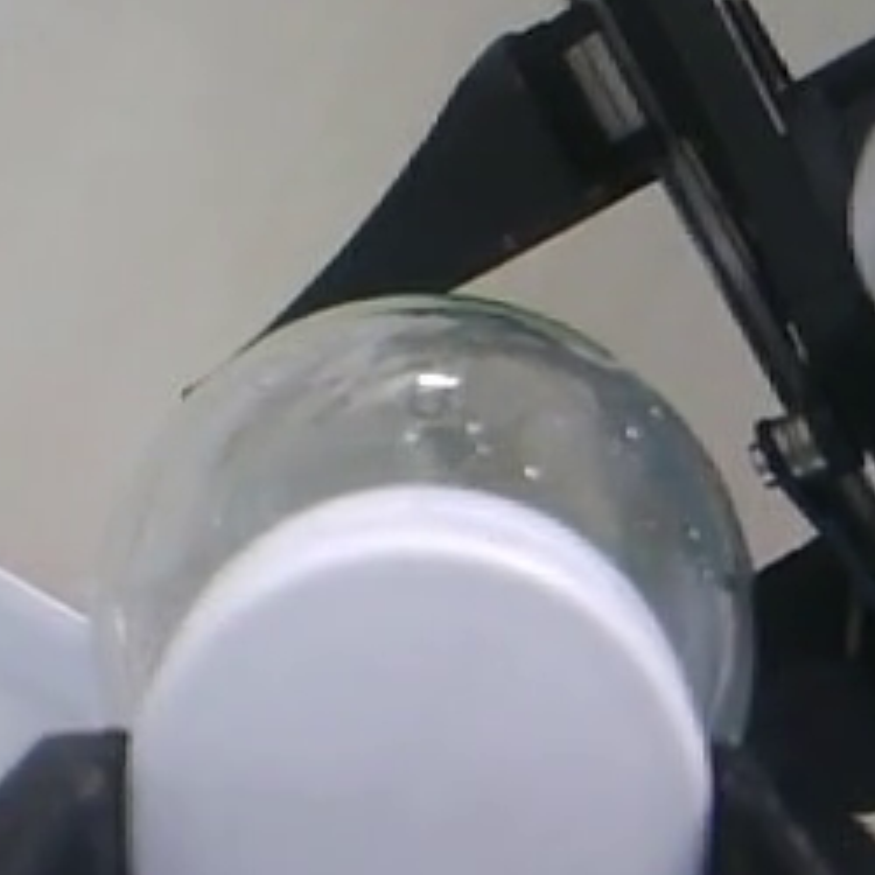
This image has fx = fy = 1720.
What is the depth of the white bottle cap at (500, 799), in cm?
10.5
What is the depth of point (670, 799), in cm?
10.6
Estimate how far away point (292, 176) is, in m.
0.346
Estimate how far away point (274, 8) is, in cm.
35.2
